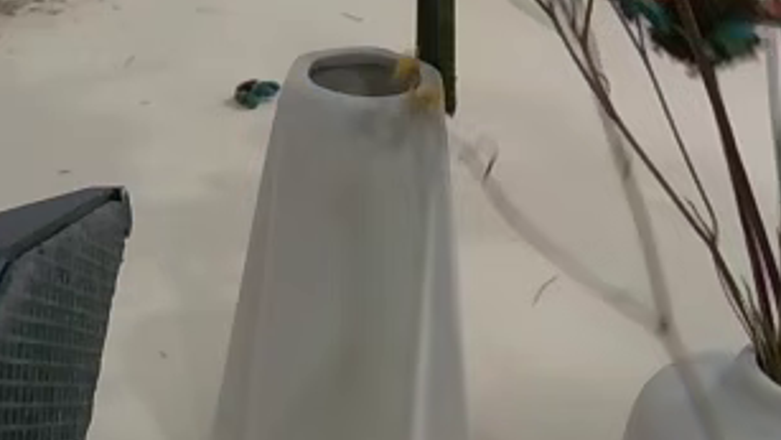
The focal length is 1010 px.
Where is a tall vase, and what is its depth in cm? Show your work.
Pixel: (342, 288)
Endpoints: (237, 307), (459, 307)
Size in the image = 459 − 237 = 222 px
Actual size ≈ 6.1 cm
Distance from the camera = focal length × actual size / size in the image = 1010 × 6.1 / 222 = 27.8 cm
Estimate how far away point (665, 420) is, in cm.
23.4
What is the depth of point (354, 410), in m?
0.269
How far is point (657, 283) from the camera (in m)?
0.435
